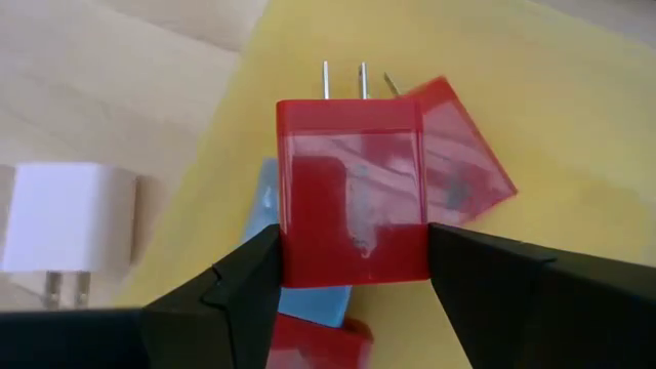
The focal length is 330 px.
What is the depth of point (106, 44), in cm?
16.8
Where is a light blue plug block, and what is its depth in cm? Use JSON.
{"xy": [318, 305], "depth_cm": 11.8}
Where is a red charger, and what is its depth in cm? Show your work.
Location: (350, 139)
Opposite edges: (347, 99), (356, 283)
Span in pixels = √((356 − 347)² + (283 − 99)²) = 184 px
Real span ≈ 5.4 cm
Depth = focal length × real span ÷ span in pixels = 330 × 5.4 ÷ 184 = 9.7 cm
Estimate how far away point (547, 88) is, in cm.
15.8
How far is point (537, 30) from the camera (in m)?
0.16
